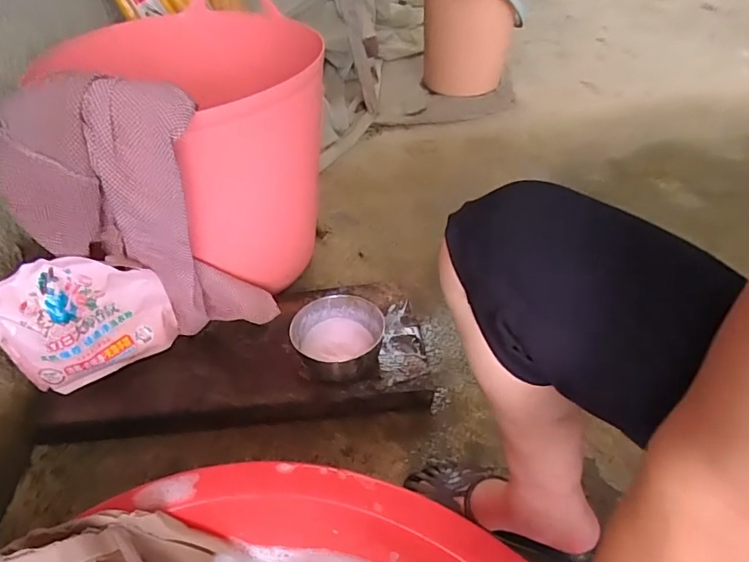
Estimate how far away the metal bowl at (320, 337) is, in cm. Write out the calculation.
Edges: (288, 335), (383, 335)
Real size: about 14.5 cm
Size in the image = 383 - 288 = 95 px
Focal length: about 490 px
Distance = focal length * real size / size in the image = 490 * 14.5 / 95 = 74.8 cm
